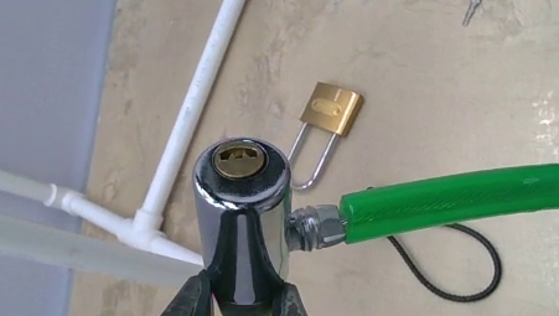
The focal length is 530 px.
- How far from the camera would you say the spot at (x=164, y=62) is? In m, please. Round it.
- 0.76 meters.
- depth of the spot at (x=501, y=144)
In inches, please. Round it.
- 18 inches.
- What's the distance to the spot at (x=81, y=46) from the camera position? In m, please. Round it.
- 0.86 meters.
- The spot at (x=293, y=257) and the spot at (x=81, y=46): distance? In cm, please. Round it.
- 54 centimeters.
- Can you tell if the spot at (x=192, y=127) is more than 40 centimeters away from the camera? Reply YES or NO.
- YES.
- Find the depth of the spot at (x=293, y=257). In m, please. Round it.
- 0.53 meters.
